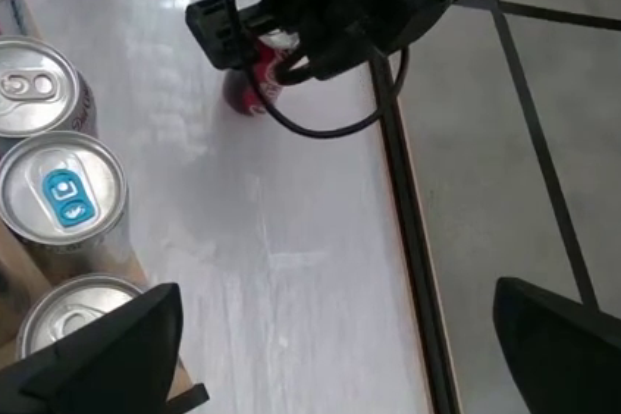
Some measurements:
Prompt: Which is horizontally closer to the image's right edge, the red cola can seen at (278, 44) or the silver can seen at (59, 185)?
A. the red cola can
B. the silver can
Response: A.

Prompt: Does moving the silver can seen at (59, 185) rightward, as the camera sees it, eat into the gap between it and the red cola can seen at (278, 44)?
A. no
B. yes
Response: B.

